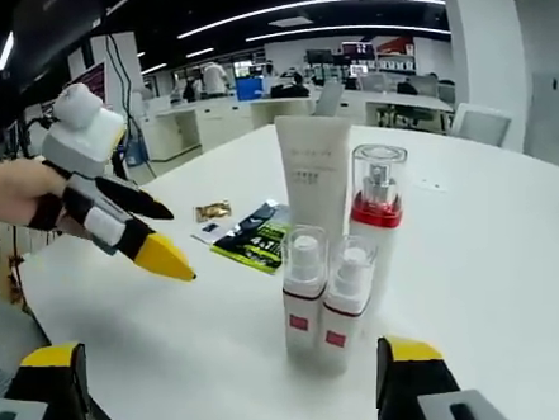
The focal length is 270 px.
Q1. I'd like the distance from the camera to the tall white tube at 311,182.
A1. Somewhere near 209 mm.

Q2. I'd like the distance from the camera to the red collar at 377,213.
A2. Somewhere near 180 mm.

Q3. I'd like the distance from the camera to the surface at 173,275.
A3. Somewhere near 199 mm.

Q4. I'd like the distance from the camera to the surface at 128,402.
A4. Somewhere near 166 mm.

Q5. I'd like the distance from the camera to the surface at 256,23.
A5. Somewhere near 4950 mm.

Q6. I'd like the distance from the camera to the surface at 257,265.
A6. Somewhere near 338 mm.

